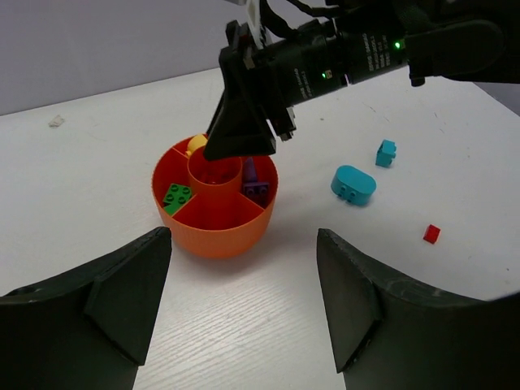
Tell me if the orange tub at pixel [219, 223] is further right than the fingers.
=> nope
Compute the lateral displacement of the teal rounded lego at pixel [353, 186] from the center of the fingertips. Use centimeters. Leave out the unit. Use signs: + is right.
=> 14.9
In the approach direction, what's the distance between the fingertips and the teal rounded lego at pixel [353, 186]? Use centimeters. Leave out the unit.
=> 22.9
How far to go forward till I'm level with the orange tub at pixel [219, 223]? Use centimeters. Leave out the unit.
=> 15.3
